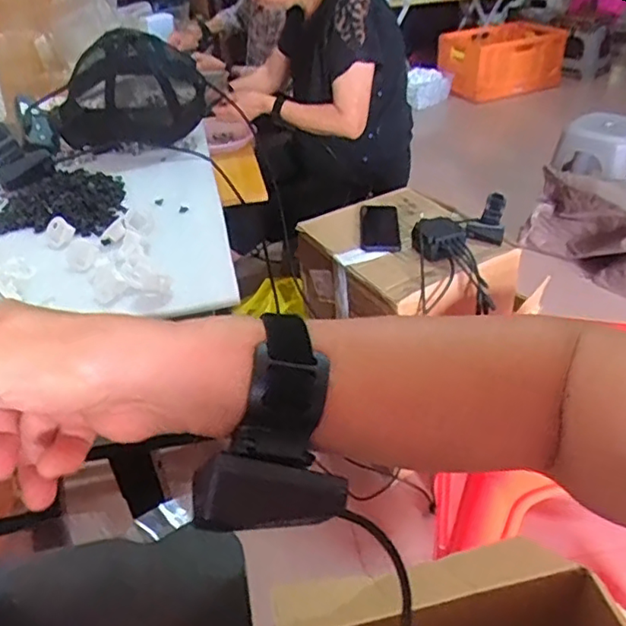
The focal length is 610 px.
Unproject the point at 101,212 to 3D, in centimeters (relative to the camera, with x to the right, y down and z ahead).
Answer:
(-24.6, -11.7, 70.6)

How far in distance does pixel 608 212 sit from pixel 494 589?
1.857 meters

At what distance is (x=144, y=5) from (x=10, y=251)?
2.026 metres

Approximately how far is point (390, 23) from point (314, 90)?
0.831ft

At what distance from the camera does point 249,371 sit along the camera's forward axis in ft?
0.905

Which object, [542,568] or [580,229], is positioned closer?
[542,568]

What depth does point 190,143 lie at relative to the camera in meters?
0.874

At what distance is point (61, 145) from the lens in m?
0.862

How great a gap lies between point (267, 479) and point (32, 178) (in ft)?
2.161

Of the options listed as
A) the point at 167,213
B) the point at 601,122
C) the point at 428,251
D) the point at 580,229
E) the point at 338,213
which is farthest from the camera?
the point at 601,122

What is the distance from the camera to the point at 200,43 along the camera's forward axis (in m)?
2.189

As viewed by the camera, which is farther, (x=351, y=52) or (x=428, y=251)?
(x=351, y=52)

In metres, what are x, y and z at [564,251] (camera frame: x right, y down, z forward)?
(0.865, -0.211, 2.094)

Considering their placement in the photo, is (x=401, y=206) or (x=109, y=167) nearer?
(x=109, y=167)

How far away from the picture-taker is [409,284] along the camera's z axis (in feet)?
3.594

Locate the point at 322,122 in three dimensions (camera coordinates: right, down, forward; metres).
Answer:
(0.022, -0.445, 1.422)

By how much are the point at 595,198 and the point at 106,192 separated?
1.796 meters

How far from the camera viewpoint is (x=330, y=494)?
0.294 meters

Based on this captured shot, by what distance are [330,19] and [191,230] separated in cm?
85.7

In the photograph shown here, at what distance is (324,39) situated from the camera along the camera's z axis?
1.349 m

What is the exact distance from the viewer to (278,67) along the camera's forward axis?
1.634 metres

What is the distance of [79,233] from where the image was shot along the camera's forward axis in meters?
0.659

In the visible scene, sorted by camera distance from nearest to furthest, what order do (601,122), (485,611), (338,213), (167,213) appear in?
(485,611) → (167,213) → (338,213) → (601,122)
